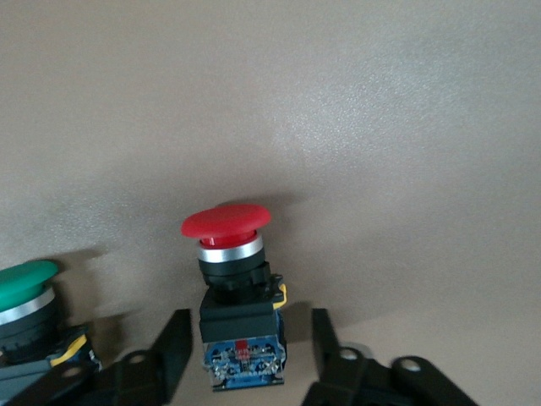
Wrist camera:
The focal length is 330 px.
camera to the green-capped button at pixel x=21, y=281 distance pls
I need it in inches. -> I'd estimate 5.7 in.
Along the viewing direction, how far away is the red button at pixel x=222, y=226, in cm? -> 13.5 cm.
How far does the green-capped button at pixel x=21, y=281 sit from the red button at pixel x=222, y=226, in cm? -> ~9.5 cm
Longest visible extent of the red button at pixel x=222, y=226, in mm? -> I make the red button at pixel x=222, y=226 about 37 mm.
